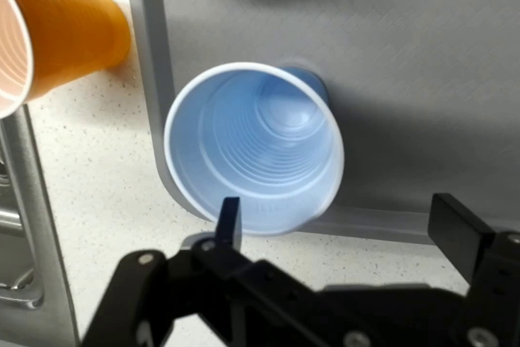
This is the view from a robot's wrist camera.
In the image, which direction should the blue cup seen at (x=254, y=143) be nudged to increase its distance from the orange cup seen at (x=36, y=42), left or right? Right.
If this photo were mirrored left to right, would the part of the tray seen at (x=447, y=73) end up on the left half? Yes.
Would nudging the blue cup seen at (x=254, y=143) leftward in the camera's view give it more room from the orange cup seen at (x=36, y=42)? No.
